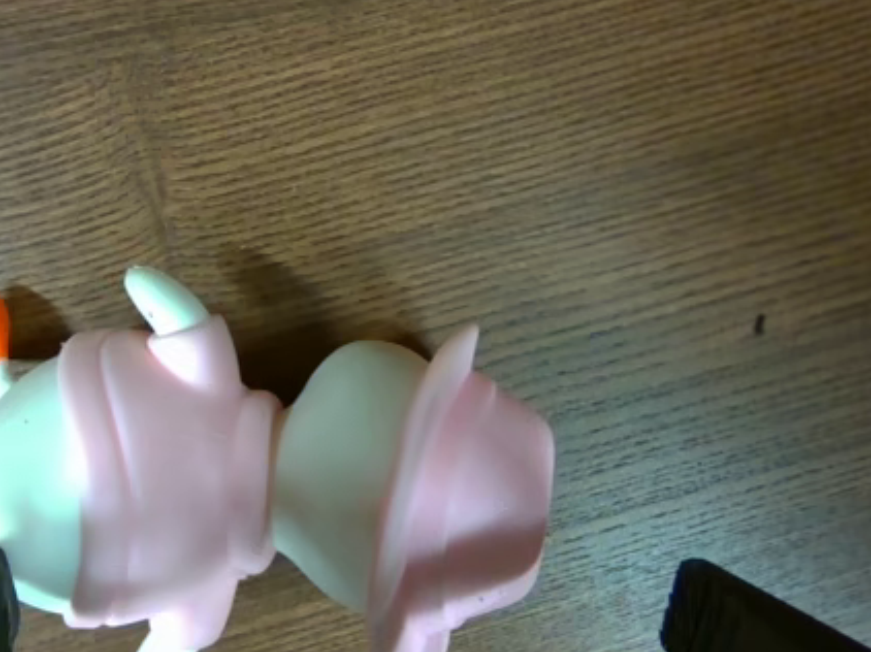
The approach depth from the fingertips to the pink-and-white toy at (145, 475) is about 1.8 cm.
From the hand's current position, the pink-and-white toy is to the left.
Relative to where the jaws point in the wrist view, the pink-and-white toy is 0.6 cm up.
